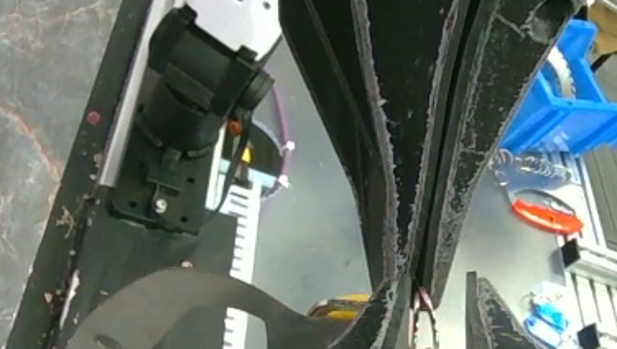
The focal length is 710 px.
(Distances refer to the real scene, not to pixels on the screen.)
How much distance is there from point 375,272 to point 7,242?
42.5 centimetres

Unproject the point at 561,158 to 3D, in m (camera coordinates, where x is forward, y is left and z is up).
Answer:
(0.921, -0.342, 0.022)

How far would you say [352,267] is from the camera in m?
0.65

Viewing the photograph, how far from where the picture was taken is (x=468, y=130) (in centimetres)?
13.2

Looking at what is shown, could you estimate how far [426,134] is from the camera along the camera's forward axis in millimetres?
132

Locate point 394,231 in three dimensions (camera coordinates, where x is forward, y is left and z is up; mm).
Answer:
(146, -18, -12)

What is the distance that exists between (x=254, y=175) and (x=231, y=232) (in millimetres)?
70

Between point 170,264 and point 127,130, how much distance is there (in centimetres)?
12.2

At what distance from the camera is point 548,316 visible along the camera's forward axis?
72.3 cm

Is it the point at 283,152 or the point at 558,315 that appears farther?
the point at 558,315

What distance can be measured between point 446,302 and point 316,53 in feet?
1.79

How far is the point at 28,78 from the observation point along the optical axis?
617mm

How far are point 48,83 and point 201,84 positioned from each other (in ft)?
0.49

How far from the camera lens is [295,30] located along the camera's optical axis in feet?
0.56

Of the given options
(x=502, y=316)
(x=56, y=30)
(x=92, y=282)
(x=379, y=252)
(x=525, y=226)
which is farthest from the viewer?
(x=525, y=226)

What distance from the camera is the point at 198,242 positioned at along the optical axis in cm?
59.3

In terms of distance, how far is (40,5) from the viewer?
0.67m

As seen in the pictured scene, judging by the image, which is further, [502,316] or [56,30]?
[56,30]

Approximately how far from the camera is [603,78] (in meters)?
3.02

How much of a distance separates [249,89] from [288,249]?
154 millimetres

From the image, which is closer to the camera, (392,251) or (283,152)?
(392,251)

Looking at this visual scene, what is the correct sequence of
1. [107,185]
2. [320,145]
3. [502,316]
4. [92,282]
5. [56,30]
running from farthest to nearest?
[320,145] > [56,30] > [107,185] > [92,282] > [502,316]

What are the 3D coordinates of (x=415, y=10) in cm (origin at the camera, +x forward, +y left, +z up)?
(11.3, -1.7, 2.6)
